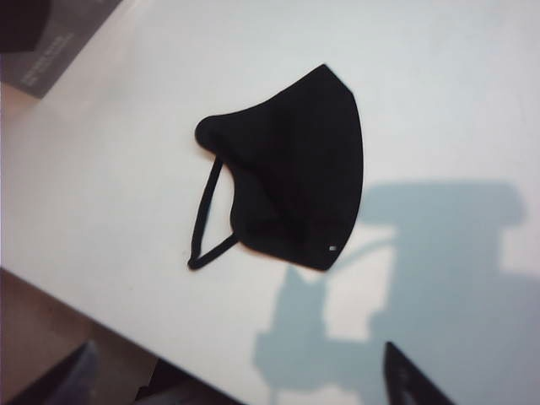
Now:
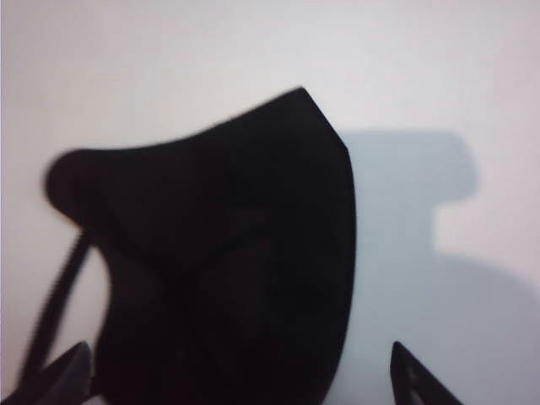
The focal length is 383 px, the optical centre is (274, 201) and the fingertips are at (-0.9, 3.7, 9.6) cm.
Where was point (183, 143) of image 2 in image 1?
[263, 105]
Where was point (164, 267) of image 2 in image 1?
[261, 168]
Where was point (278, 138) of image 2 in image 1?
[313, 94]
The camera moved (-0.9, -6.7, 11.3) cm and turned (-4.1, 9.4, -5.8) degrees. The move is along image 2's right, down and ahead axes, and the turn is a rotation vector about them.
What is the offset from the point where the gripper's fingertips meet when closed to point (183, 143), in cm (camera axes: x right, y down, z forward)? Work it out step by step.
Same point in image 1: (263, 105)
Lens distortion: small
With the camera's turn undone = (263, 105) rotated by (4.1, -9.4, 5.8) degrees = (210, 70)
Disparity in y = 70 - 143 = -73 px
Pixels from centre = 70 - 201 = -131 px
Depth = (focal length * move down - pixels from centre * move ahead) / disparity = (383 * (-6.7) - (-131) * 11.3) / (-73) = (-2566.1 - (-1480.3)) / (-73) = -1085.8 / (-73) = 14.9 cm
Right of the camera = (x - centre x) * depth / focal length = (183 - 274) * 14.9 / 383 = -3.5 cm
Down from the camera = (y - centre y) * depth / focal length = (143 - 201) * 14.9 / 383 = -2.3 cm
From the fingertips = (right, down, depth) - fingertips = (-3.5, -2.3, 14.9) - (-0.9, 3.7, 9.6) = (-2.6, -6.0, 5.3) cm
Between the fingers? no
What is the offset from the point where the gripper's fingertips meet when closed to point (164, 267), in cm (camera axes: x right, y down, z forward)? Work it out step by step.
Same point in image 1: (261, 168)
Lens distortion: small
With the camera's turn undone = (261, 168) rotated by (4.1, -9.4, 5.8) degrees = (202, 135)
Disparity in y = 135 - 267 = -132 px
Pixels from centre = 135 - 201 = -66 px
Depth = (focal length * move down - pixels from centre * move ahead) / disparity = (383 * (-6.7) - (-66) * 11.3) / (-132) = (-2566.1 - (-745.8)) / (-132) = -1820.3 / (-132) = 13.8 cm
Right of the camera = (x - centre x) * depth / focal length = (164 - 274) * 13.8 / 383 = -4.0 cm
Down from the camera = (y - centre y) * depth / focal length = (267 - 201) * 13.8 / 383 = 2.4 cm
From the fingertips = (right, down, depth) - fingertips = (-4.0, 2.4, 13.8) - (-0.9, 3.7, 9.6) = (-3.1, -1.3, 4.2) cm
Between the fingers? no
